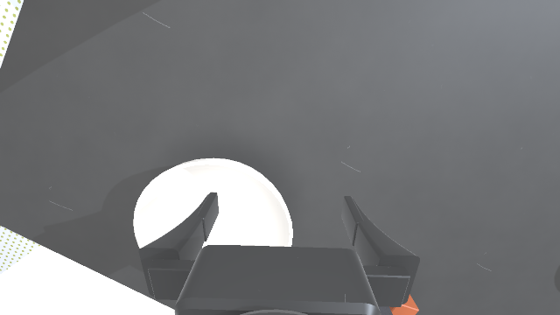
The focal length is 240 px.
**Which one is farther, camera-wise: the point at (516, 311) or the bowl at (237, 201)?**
the point at (516, 311)

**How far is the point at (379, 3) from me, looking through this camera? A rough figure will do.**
8 inches

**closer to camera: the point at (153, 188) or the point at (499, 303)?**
the point at (153, 188)

